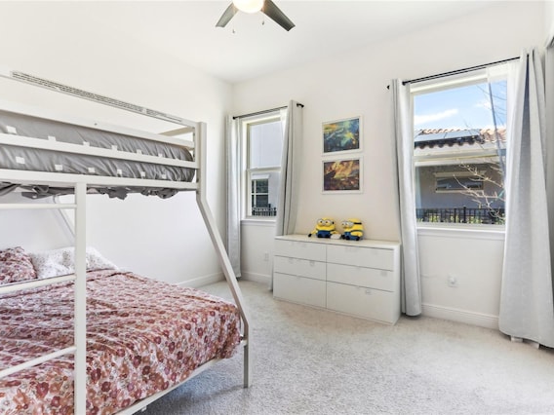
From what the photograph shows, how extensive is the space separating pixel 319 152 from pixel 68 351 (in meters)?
3.04

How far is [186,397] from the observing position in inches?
68.4

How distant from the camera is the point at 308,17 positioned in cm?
276

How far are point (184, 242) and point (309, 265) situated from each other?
1647 mm

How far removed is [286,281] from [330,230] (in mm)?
753

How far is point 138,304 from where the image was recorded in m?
1.80

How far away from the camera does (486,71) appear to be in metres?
2.57

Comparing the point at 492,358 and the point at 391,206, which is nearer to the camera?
the point at 492,358

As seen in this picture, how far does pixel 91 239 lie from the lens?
2.96m

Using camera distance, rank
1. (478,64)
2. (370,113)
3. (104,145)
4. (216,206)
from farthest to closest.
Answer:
1. (216,206)
2. (370,113)
3. (478,64)
4. (104,145)

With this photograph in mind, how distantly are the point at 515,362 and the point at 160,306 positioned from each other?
2376mm

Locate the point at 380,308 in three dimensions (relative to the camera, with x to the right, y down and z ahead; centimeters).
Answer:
(96, 93, 273)

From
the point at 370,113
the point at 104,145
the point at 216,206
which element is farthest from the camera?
the point at 216,206

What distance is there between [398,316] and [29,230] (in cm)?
332

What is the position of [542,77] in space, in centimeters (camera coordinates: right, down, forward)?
(207, -101, 225)

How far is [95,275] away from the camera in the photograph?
2.39 metres

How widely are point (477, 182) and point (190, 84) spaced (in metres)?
3.42

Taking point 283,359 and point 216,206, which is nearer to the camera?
point 283,359

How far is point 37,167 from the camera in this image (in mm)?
1140

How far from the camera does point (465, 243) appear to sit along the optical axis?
105 inches

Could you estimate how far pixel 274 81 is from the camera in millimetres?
3965

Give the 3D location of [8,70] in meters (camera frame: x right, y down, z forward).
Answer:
(-0.95, -0.49, 1.10)
